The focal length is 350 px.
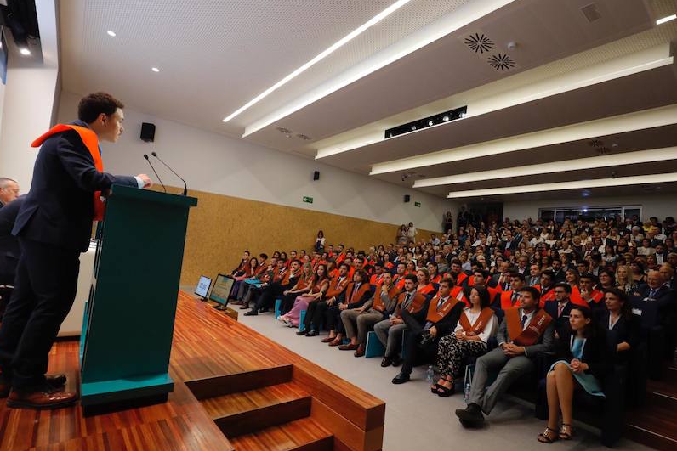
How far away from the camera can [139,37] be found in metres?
4.19

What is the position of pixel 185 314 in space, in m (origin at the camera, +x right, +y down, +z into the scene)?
(-1.32, 0.78, 3.10)

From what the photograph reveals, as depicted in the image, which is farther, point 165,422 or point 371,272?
point 371,272

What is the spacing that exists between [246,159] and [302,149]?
1.27 meters

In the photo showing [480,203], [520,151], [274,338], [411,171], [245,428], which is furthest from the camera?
[480,203]

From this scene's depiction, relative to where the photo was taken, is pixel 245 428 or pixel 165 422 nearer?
pixel 165 422

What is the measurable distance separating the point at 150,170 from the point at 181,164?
1.93ft

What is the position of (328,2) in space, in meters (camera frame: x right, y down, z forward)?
(-0.09, -2.08, 3.26)

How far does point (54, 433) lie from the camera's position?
1171mm

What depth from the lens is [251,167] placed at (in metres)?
7.99

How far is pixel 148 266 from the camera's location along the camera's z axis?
135cm

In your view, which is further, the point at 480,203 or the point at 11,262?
the point at 480,203

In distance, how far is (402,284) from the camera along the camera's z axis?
178 inches

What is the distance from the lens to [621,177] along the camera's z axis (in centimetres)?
772

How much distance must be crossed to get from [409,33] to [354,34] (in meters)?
0.59

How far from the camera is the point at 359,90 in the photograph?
15.3 ft

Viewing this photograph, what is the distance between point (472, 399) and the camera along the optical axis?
2411mm

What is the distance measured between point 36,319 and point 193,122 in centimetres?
651

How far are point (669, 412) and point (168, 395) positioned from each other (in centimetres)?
326

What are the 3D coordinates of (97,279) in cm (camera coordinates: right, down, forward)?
(-84, 19, 126)

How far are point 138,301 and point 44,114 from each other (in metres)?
4.68

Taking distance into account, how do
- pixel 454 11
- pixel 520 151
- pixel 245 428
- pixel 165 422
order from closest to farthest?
pixel 165 422, pixel 245 428, pixel 454 11, pixel 520 151

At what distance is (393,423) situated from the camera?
2.30 metres
